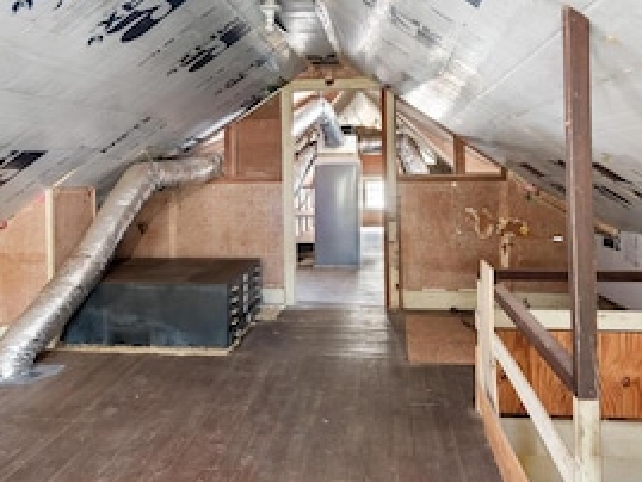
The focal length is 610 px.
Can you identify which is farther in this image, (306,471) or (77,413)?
(77,413)

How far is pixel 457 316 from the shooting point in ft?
20.5

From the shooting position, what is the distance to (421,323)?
5.94 m

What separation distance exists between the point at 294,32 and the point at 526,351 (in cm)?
281

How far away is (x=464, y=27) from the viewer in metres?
2.40

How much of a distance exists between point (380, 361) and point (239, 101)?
285cm

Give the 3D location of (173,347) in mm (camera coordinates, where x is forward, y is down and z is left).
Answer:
(5139, 860, 1254)

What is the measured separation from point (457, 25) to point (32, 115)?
7.62 ft

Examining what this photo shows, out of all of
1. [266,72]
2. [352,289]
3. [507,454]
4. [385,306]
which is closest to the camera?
[507,454]

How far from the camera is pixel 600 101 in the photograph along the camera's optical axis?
217 cm

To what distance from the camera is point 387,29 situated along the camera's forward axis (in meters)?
3.42

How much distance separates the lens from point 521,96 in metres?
2.82

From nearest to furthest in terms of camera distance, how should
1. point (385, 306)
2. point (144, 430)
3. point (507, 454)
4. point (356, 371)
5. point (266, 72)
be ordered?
1. point (507, 454)
2. point (144, 430)
3. point (356, 371)
4. point (266, 72)
5. point (385, 306)

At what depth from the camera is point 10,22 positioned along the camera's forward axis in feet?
7.53

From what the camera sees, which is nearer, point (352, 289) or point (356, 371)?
point (356, 371)

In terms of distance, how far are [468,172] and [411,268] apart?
1166 mm

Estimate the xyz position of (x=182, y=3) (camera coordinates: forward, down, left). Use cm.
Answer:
(319, -131, 77)

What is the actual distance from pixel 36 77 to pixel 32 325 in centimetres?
230

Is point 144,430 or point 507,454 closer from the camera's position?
point 507,454

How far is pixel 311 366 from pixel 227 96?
2.51 metres

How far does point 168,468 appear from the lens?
124 inches

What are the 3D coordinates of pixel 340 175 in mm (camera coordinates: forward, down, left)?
(9654, -1081, -267)

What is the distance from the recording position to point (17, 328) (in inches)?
177
